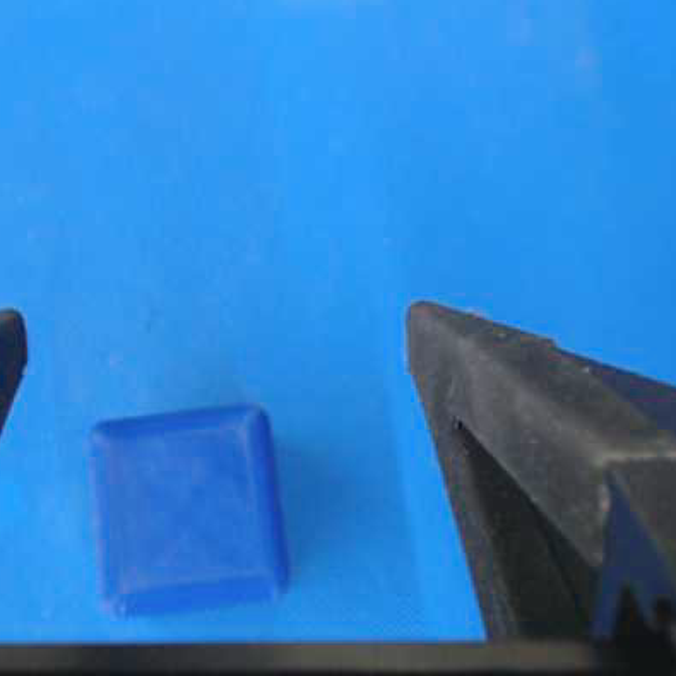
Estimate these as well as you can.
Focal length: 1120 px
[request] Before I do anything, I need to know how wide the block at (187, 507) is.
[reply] 3.7cm
